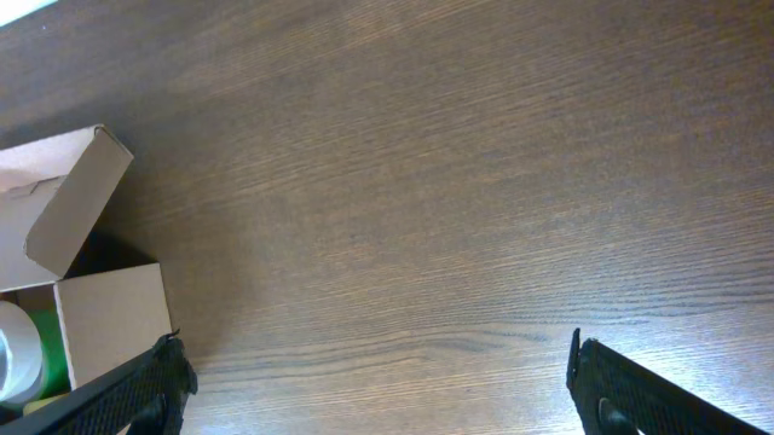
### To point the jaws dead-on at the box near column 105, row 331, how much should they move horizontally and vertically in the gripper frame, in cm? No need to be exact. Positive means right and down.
-22, 14

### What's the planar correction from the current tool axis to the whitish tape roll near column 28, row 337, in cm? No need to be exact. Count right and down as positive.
-32, 17

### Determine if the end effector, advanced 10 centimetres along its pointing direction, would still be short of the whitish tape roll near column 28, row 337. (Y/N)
Y

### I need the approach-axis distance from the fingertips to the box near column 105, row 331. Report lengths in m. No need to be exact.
0.17

